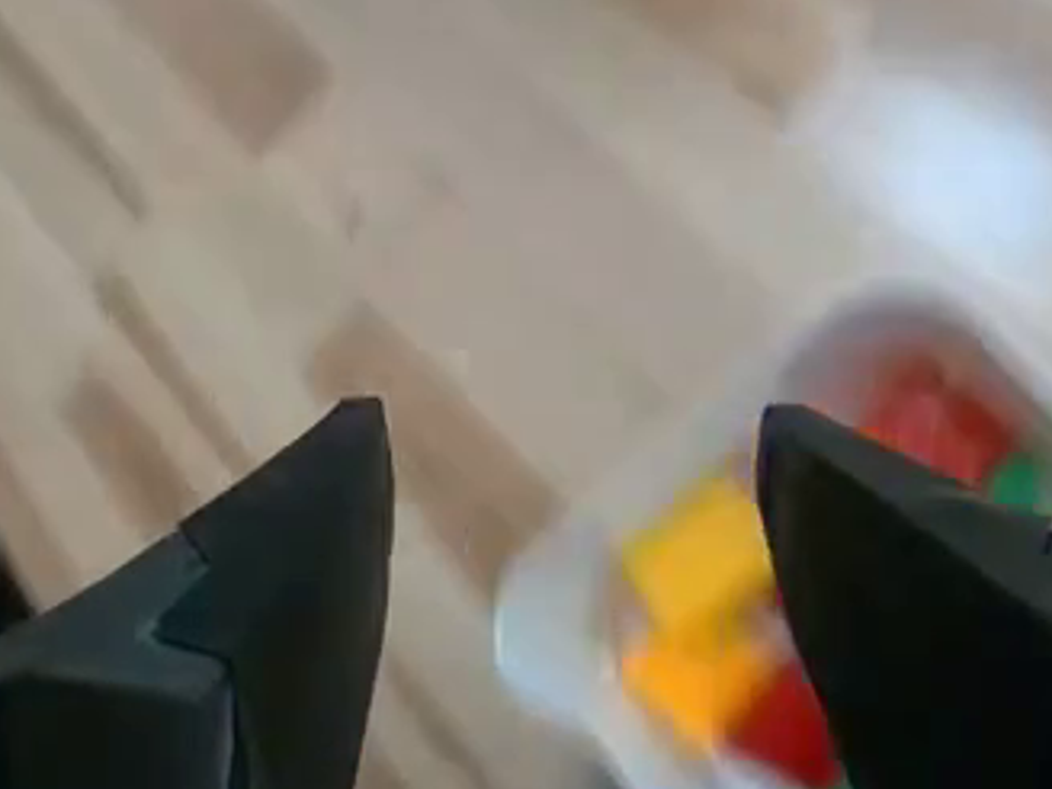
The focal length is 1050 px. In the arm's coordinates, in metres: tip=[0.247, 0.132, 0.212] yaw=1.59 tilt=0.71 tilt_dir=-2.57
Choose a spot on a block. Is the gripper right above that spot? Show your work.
Block: at (700, 569)
Where the gripper would land: (835, 486)
Offset right in the image ≈ -0.030 m
Offset up in the image ≈ -0.022 m
Image right, in the arm's axes = (cos(yaw), sin(yaw)) = (cos(1.59), sin(1.59)) = (-0.019, 1.000)
Image up, in the arm's axes = (-sin(yaw), cos(yaw)) = (-1.000, -0.019)
Move = offset right × image right + offset up × image up = -0.030 × (-0.019, 1.000) + (-0.022) × (-1.000, -0.019) = (0.023, -0.030) m
Goal = tip + move = (0.247, 0.132) + (0.023, -0.030) = (0.270, 0.102) m
Distance to move = √(0.023² + (-0.030)²) = 0.038 m
Lined up (within 0.02 m)? 0.038 ≥ 0.02, so no
